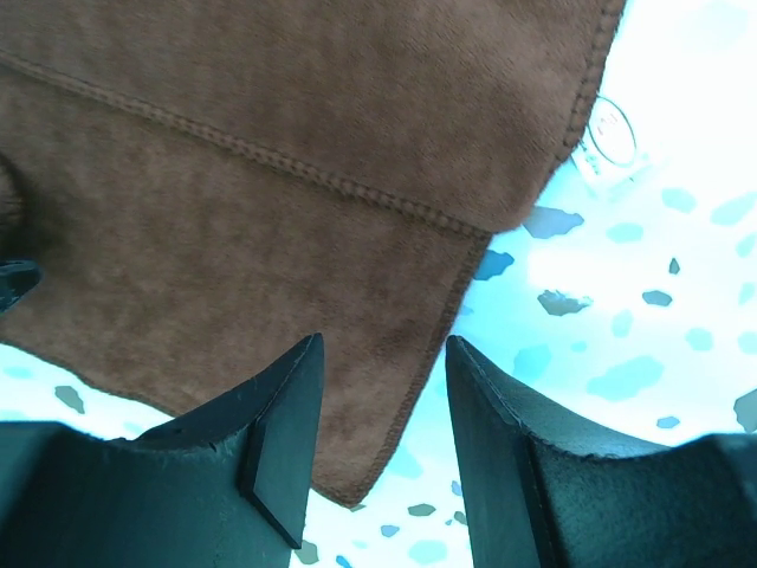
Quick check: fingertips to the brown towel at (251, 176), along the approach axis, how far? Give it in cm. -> 6.0 cm
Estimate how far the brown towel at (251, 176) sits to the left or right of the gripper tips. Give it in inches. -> Left: 1.9 in
